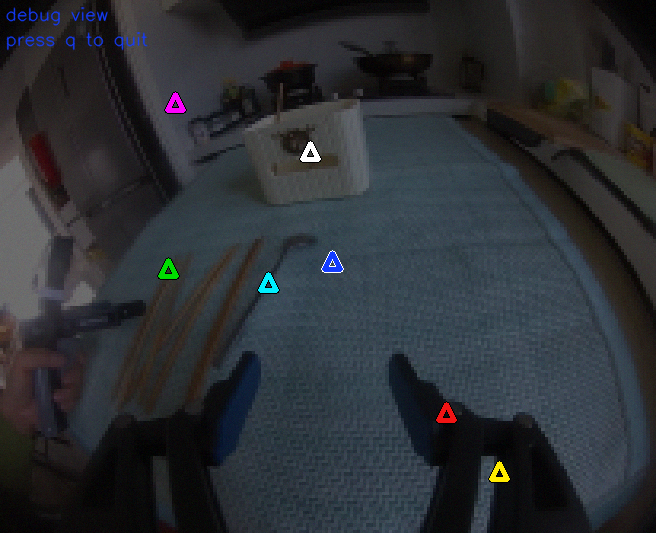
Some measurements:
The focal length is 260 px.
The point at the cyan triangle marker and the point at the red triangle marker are 217 millimetres apart.
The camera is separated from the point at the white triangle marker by 316 millimetres.
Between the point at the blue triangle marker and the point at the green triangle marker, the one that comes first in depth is the point at the blue triangle marker.
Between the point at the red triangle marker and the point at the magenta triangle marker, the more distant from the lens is the point at the magenta triangle marker.
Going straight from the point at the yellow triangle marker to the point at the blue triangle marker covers 236 millimetres.
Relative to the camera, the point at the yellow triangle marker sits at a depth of 47 millimetres.
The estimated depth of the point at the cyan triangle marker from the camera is 258 millimetres.
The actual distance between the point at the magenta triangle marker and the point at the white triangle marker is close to 881 millimetres.
